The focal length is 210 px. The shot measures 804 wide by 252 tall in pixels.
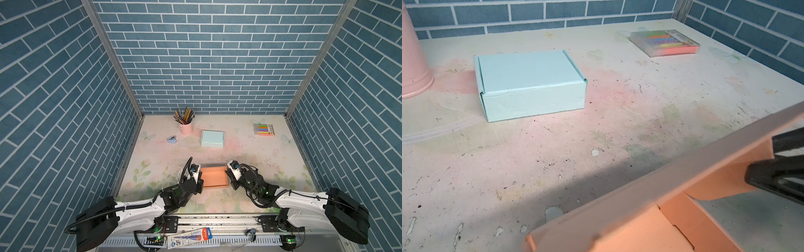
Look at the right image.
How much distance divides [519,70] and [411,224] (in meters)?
0.226

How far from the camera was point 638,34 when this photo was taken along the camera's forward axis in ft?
1.916

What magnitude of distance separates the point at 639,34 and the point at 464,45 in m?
0.418

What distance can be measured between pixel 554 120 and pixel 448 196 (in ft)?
0.550

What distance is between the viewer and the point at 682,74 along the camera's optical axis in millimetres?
500

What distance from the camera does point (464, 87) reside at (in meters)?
0.322

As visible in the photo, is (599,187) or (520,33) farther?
(520,33)

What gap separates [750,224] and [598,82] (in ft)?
0.982

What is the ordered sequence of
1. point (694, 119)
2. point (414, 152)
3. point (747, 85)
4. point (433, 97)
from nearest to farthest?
1. point (414, 152)
2. point (433, 97)
3. point (694, 119)
4. point (747, 85)

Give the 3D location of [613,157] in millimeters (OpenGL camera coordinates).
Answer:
(11, -41, -278)

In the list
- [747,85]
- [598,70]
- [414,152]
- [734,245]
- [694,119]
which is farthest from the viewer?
[747,85]

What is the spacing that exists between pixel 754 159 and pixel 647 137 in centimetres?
17.4

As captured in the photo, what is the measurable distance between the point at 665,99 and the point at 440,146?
14.53 inches

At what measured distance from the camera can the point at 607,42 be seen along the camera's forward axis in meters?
0.557

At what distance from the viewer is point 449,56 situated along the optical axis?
0.381 meters

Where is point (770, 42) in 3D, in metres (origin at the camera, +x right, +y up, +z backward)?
(0.431, 0.196, -0.668)

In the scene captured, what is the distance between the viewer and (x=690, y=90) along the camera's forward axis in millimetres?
455

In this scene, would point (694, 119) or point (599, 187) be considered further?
point (694, 119)

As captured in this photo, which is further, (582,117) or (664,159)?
(582,117)

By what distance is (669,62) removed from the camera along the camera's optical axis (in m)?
0.532

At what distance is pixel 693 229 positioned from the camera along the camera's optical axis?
0.207 m

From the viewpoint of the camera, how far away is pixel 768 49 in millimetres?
675

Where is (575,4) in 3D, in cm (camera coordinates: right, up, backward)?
(-8.3, 30.6, -61.2)
